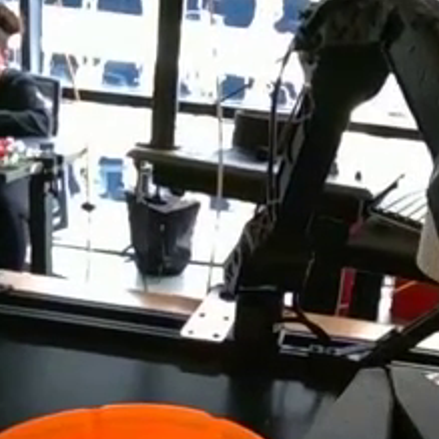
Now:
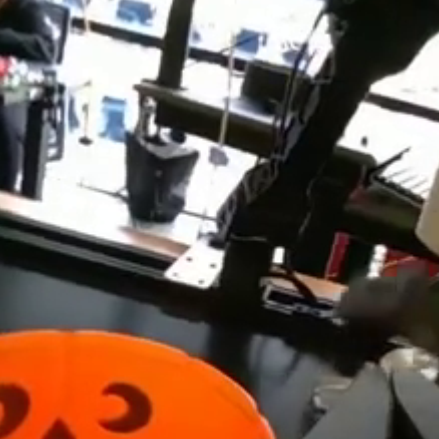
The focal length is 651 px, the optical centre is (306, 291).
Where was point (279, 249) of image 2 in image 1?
[288, 294]
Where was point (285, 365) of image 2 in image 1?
[308, 408]
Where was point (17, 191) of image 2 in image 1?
[28, 266]
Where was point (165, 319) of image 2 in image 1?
[185, 377]
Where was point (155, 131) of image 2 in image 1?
[154, 190]
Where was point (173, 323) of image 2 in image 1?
[194, 380]
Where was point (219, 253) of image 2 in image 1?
[230, 305]
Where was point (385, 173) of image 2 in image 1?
[383, 204]
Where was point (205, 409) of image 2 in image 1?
out of view
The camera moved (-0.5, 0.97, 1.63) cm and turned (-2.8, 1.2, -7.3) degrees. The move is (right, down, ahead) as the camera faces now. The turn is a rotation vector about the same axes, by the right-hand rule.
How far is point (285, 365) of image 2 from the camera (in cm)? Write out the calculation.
Same point in image 1: (308, 408)
Lens distortion: small
Without the rotation = (308, 408) rotated by (2.8, -1.2, 7.3) degrees = (282, 374)
Disparity in y = 374 - 365 = 9 px, too small to triangulate
Estimated depth ~ 64.9 cm
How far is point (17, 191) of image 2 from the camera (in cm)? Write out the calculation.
Same point in image 1: (28, 266)
Lens distortion: small
Without the rotation = (28, 266) rotated by (2.8, -1.2, 7.3) degrees = (18, 197)
Disparity in y = 197 - 191 = 6 px, too small to triangulate
Estimated depth ~ 233.4 cm
